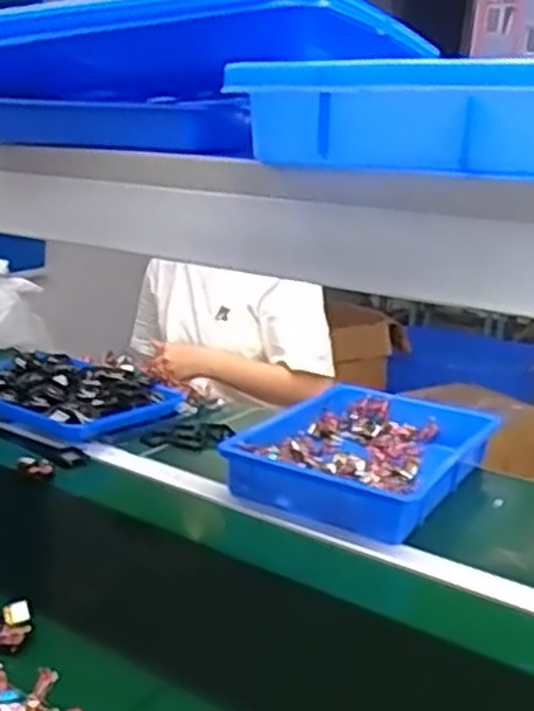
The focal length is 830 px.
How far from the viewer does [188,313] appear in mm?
1530

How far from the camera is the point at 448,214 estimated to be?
1.320ft

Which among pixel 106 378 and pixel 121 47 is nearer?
pixel 121 47

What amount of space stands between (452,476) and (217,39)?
1.939 ft

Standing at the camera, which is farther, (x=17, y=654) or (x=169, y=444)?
(x=169, y=444)

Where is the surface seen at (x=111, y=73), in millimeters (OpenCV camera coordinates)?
(-112, -202, 594)

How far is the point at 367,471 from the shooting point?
3.407 feet

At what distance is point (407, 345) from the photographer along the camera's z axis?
285.1 centimetres

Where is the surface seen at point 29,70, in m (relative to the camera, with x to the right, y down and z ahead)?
(-0.153, -0.183, 0.528)

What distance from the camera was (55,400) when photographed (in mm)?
1145

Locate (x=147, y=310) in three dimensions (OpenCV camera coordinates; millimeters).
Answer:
(-232, -86, 1590)

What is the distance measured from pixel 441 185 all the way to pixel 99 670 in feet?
1.470

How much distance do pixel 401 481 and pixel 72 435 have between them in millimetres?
428

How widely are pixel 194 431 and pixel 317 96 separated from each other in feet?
2.689

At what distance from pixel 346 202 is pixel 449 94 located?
85mm

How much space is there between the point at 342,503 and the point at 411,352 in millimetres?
1980

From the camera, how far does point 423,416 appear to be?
117.8 centimetres

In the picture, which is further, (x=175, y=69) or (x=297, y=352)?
(x=297, y=352)

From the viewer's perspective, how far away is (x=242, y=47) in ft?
2.116

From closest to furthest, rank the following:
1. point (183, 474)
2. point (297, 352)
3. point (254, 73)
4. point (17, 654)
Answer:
point (254, 73), point (17, 654), point (183, 474), point (297, 352)

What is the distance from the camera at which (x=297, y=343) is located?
55.23 inches

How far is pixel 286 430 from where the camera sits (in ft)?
3.531

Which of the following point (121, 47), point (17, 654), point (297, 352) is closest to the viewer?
point (121, 47)
